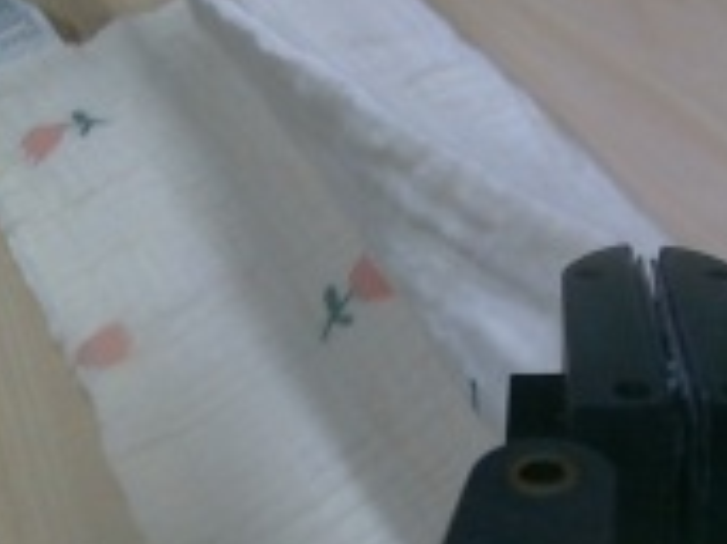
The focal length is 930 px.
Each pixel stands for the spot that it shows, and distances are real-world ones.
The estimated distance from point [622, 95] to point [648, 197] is 0.042 meters.
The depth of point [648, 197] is 0.244 meters.
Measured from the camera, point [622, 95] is 0.270 meters away.
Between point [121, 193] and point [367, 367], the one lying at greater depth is point [121, 193].
